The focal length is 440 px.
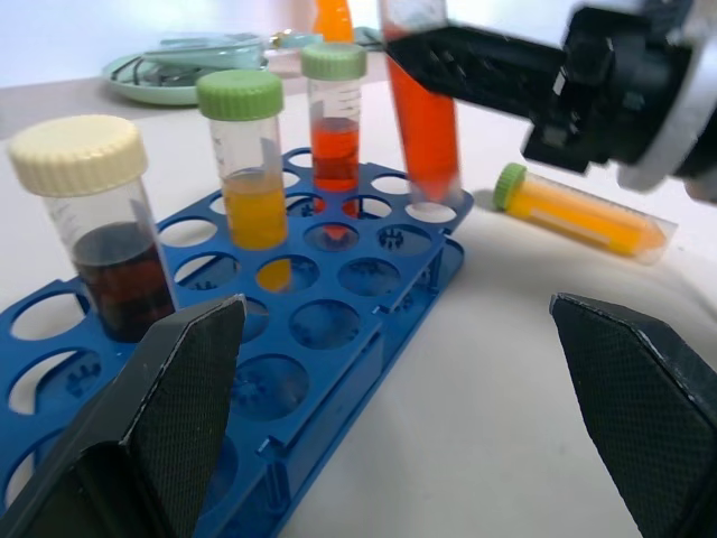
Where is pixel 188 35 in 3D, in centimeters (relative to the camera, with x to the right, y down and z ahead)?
(-23.6, -33.3, 61.5)

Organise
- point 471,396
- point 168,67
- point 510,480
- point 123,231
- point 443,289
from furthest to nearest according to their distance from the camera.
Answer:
point 168,67, point 443,289, point 471,396, point 510,480, point 123,231

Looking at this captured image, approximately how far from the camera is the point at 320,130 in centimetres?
24.4

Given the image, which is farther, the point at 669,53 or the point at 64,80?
the point at 64,80

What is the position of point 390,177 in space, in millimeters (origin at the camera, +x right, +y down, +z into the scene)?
(23, -65, 307)

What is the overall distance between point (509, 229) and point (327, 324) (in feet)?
0.610

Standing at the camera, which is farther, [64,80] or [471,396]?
[64,80]

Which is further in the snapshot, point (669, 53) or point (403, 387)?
point (403, 387)

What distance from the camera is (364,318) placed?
0.177m

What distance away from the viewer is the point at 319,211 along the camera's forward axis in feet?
0.856

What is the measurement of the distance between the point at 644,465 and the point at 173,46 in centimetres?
63.2

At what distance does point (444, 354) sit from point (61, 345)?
16.4 centimetres

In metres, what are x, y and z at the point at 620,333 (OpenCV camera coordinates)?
(0.046, 0.011, 0.076)

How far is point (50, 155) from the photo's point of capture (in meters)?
0.117

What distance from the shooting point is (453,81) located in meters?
0.179

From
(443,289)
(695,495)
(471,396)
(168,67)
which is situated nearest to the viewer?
(695,495)

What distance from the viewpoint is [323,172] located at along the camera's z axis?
261mm

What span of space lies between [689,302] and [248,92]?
0.884 ft

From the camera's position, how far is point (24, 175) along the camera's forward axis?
118mm

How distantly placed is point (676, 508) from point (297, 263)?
17.7cm

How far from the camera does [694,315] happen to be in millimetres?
250

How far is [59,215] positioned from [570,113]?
0.178 m

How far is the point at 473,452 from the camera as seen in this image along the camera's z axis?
180mm
